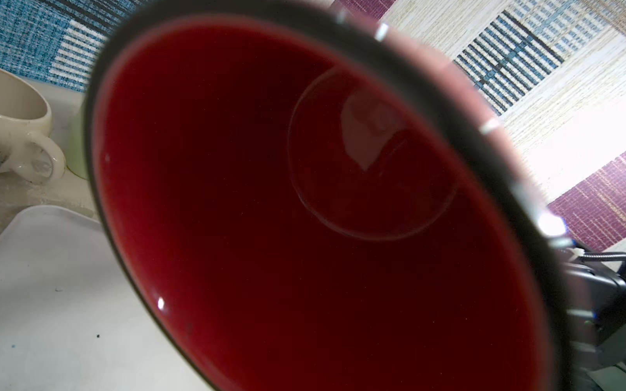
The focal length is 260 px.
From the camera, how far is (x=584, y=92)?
0.59m

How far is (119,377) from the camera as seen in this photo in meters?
0.24

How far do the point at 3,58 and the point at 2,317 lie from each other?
42.8 cm

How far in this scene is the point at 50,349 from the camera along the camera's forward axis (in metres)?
0.22

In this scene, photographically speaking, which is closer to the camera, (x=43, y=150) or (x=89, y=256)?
(x=43, y=150)

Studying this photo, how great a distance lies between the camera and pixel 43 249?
259 millimetres

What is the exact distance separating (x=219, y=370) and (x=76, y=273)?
317 millimetres

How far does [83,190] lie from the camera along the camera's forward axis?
347mm

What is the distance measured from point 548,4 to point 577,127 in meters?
0.24

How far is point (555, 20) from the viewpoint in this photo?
0.59m

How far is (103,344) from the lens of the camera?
0.25m

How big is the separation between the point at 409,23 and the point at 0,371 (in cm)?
86.6

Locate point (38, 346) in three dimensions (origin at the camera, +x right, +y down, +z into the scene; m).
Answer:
(-0.246, 0.128, 0.211)

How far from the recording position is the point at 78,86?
498mm

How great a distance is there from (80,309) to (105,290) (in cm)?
3.2

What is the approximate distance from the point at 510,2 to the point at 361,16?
0.32 m

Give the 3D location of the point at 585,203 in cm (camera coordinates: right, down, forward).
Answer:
(56.6, 1.5, 60.6)

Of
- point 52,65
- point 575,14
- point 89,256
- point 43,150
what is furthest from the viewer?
point 575,14

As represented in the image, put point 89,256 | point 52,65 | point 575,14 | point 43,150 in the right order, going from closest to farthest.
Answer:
point 43,150 < point 89,256 < point 52,65 < point 575,14

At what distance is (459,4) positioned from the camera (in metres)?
0.64

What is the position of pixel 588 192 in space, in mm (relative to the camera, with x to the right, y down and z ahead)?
(569, -5, 603)

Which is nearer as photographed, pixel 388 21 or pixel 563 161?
pixel 563 161

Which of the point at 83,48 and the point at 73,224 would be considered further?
the point at 83,48
